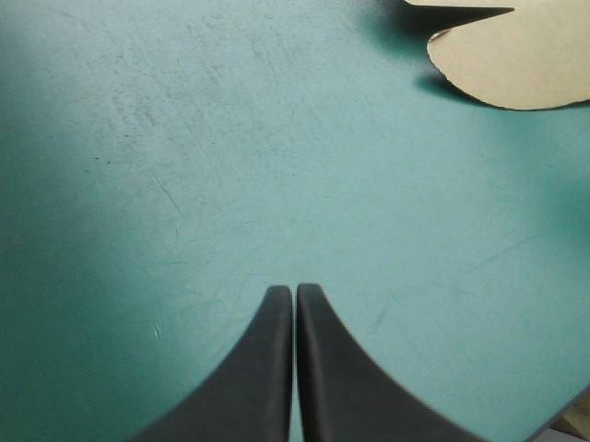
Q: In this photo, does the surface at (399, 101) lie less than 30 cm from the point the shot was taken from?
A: No
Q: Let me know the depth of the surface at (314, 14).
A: 47.5 cm
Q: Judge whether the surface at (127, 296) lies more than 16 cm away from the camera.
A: Yes
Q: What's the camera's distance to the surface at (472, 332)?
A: 30.6 cm
